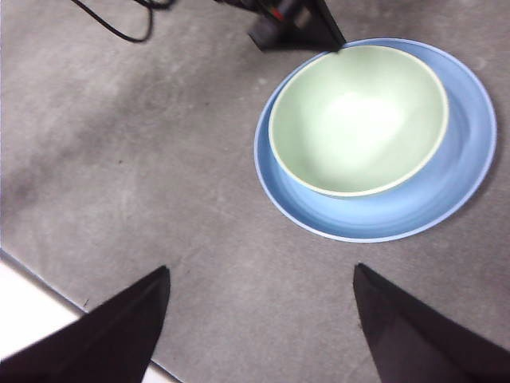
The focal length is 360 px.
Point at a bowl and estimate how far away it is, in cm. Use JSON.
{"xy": [358, 120], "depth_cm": 34.4}
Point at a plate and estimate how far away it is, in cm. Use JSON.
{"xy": [382, 215], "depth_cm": 30.4}
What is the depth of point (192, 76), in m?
0.438
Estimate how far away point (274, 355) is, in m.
0.292
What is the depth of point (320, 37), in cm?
29.2
